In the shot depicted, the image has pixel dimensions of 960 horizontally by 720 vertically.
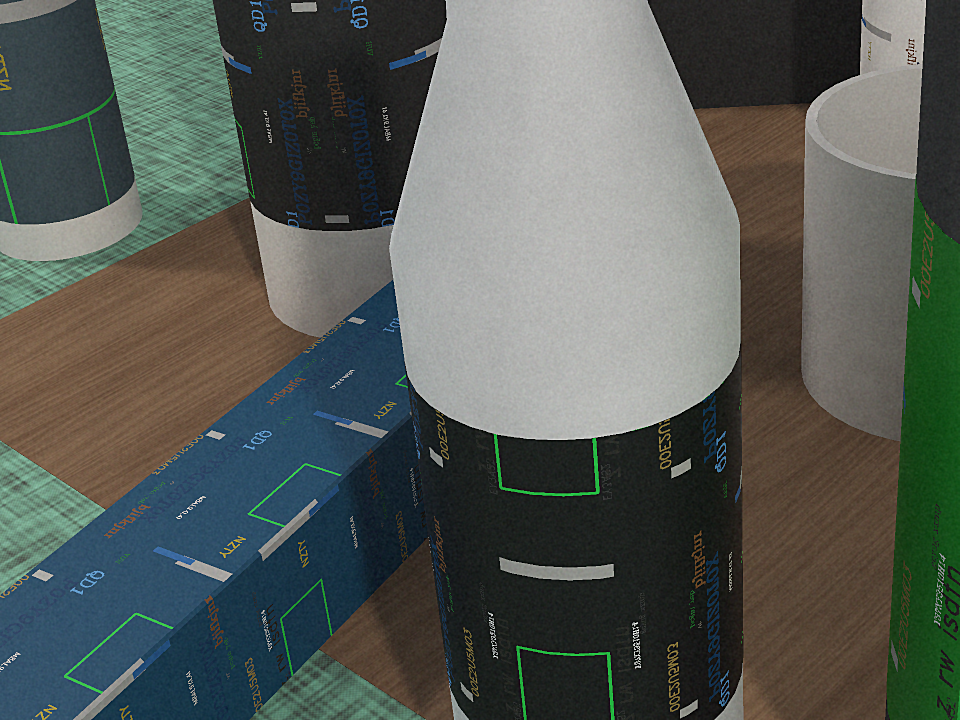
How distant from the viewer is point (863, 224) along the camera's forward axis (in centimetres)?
42.2

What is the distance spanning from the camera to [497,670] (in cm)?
30.1

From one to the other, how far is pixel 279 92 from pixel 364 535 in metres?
0.147

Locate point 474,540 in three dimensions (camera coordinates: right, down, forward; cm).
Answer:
(-0.1, 3.2, 28.6)

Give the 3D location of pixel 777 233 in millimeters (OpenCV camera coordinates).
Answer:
(102, -43, 556)

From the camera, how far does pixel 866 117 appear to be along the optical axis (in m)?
0.468

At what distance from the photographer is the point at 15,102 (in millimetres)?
556

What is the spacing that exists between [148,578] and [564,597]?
0.120 meters

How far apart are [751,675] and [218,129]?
15.12 inches

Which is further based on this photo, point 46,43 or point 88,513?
point 46,43

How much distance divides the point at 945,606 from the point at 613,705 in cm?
6.4

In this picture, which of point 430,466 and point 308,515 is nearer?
point 430,466

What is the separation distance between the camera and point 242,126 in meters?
0.502

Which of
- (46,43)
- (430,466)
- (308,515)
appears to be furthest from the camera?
(46,43)

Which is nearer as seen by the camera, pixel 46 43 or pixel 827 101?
pixel 827 101

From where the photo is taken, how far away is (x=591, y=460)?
268mm

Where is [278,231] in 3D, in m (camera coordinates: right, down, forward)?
(-0.063, -0.040, 0.511)

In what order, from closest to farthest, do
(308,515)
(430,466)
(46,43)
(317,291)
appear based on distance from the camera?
(430,466)
(308,515)
(317,291)
(46,43)

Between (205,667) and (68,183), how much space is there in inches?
10.47

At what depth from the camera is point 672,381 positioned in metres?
0.265

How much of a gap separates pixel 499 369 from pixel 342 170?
0.239 m

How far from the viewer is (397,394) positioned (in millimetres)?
419

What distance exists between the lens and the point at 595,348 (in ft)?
0.842
